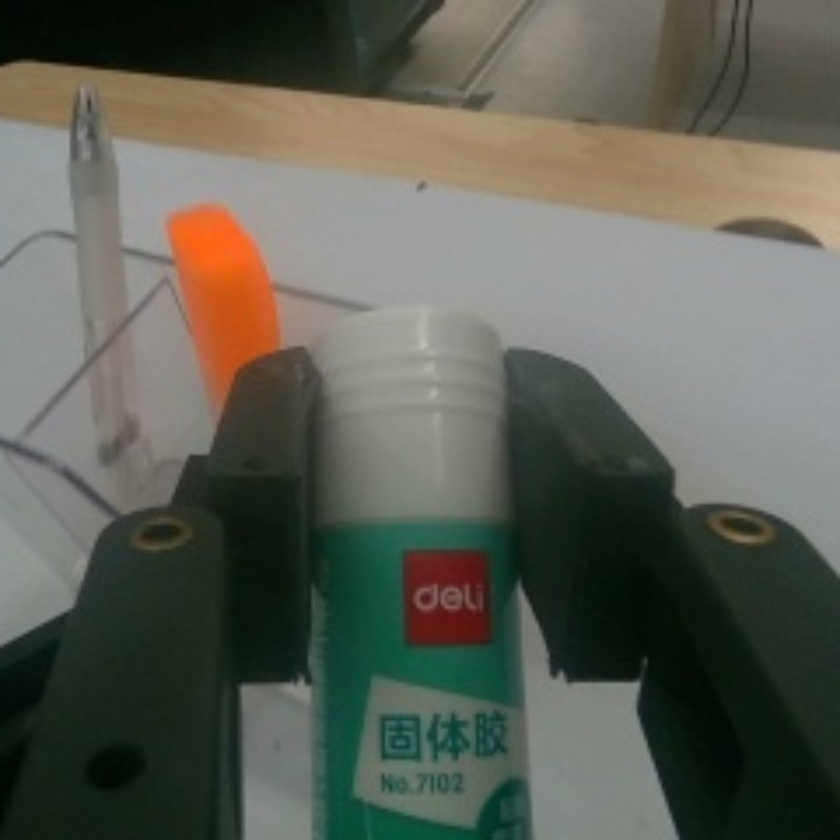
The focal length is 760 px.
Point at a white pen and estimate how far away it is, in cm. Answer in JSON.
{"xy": [92, 162], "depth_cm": 17.6}
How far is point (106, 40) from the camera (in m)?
1.418
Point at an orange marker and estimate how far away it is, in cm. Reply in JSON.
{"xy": [215, 253], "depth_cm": 15.2}
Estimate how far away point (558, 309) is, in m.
0.300
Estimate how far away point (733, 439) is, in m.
0.250
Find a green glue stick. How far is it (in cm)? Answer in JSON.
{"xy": [418, 670], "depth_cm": 8.3}
